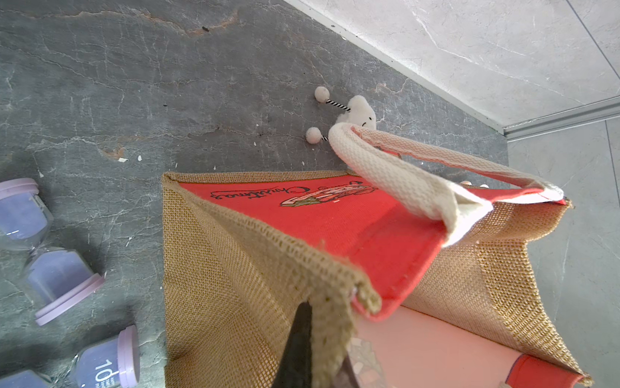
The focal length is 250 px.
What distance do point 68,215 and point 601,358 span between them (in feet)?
3.132

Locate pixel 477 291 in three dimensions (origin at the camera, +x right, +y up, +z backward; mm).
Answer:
(133, -71, -200)

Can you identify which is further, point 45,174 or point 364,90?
point 364,90

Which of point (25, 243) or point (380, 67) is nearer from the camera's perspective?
point (25, 243)

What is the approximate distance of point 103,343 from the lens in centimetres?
22.0

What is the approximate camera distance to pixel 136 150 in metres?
0.258

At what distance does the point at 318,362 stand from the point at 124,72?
0.313 metres

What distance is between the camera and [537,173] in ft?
2.131

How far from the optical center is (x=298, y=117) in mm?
355

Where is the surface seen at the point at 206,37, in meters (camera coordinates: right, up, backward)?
(-0.127, 0.181, -0.300)

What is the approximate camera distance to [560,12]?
358 millimetres

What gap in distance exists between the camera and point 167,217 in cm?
25.5

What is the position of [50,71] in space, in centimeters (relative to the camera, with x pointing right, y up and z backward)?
(-24.0, 10.6, -22.9)

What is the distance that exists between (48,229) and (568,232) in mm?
928

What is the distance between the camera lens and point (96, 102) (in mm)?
244

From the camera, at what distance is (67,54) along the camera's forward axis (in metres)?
0.235

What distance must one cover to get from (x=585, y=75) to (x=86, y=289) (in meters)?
0.838

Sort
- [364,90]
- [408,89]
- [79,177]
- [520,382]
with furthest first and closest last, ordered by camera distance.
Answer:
[408,89], [364,90], [79,177], [520,382]

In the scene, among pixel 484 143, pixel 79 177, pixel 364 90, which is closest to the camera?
pixel 79 177

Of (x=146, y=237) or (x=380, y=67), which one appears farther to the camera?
(x=380, y=67)

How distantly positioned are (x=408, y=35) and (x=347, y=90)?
0.157 m

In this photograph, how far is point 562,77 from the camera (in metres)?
0.492

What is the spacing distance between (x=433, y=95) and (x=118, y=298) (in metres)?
0.606
